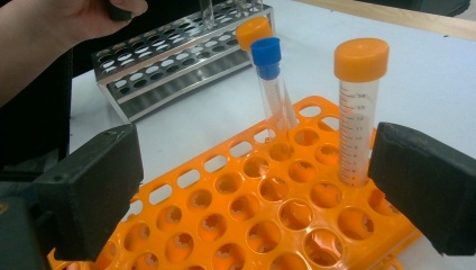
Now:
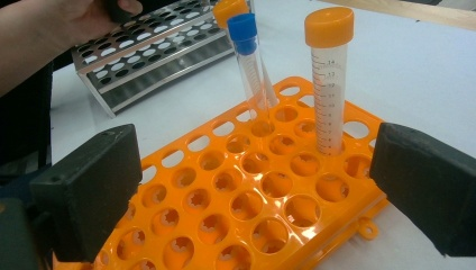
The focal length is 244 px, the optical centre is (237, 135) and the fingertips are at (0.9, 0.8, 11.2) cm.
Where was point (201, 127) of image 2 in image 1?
[218, 146]
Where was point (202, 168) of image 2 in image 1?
[218, 190]
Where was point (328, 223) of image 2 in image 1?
[351, 264]
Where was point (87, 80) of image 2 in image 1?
[106, 90]
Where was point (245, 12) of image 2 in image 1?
[269, 36]
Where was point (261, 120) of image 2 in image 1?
[280, 143]
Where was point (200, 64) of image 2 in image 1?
[218, 75]
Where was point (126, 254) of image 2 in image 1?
out of view
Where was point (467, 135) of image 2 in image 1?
out of view
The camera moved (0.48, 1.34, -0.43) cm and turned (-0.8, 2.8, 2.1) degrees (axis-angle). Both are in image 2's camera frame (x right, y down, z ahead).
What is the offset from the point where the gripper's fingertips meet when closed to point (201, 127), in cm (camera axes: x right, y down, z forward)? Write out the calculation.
Match in image 1: (218, 146)
Lens distortion: small
Without the rotation = (218, 146) rotated by (0.8, -2.8, -2.1) degrees = (206, 144)
Disparity in y = 144 - 127 = 17 px
Pixels from centre = 144 - 135 = 9 px
Depth = (focal length * move down - pixels from centre * move ahead) / disparity = (244 * 1.34 - 9 * (-0.43)) / 17 = (326.96 - (-3.87)) / 17 = 330.83 / 17 = 19.5 cm
Right of the camera = (x - centre x) * depth / focal length = (201 - 237) * 19.5 / 244 = -2.9 cm
Down from the camera = (y - centre y) * depth / focal length = (127 - 135) * 19.5 / 244 = -0.6 cm
Offset = (right, down, depth) - fingertips = (-2.9, -0.6, 19.5) - (0.9, 0.8, 11.2) = (-3.8, -1.4, 8.3) cm
Between the fingers? no
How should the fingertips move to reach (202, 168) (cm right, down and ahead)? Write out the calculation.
Match in image 1: (218, 190)
Lens distortion: small
Without the rotation = (218, 190) rotated by (0.8, -2.8, -2.1) degrees = (208, 188)
Disparity in y = 188 - 168 = 20 px
Pixels from centre = 188 - 135 = 53 px
Depth = (focal length * move down - pixels from centre * move ahead) / disparity = (244 * 1.34 - 53 * (-0.43)) / 20 = (326.96 - (-22.79)) / 20 = 349.75 / 20 = 17.5 cm
Right of the camera = (x - centre x) * depth / focal length = (202 - 237) * 17.5 / 244 = -2.5 cm
Down from the camera = (y - centre y) * depth / focal length = (168 - 135) * 17.5 / 244 = 2.4 cm
Offset = (right, down, depth) - fingertips = (-2.5, 2.4, 17.5) - (0.9, 0.8, 11.2) = (-3.4, 1.6, 6.3) cm
Between the fingers? no
